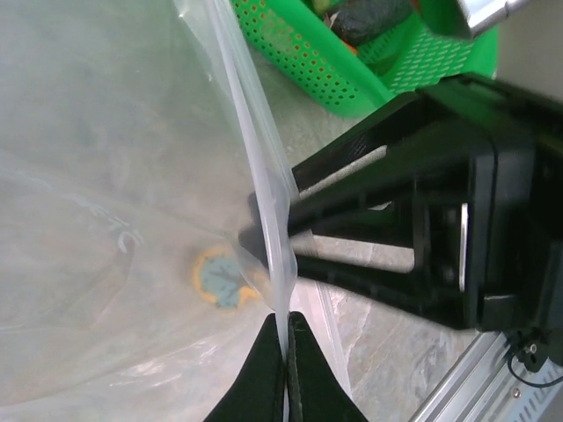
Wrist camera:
Which object has the greater depth, the point at 31,130 or the point at 282,332? the point at 31,130
Please determine how far apart the point at 521,275 and the point at 282,332 are. [inches] A rough figure will do. 3 inches
Is the point at 315,183 farther from the camera than the point at 486,348, or is it the other way around? the point at 486,348
How far back from the lens is the point at 258,326? [inches] A rough figure will do. 10 inches
What's the range from the camera to the point at 374,13? [inches] A rough figure will do. 11 inches
How far does the point at 521,275 lie from the point of view of this shot? [inches] A rough figure will do. 4 inches
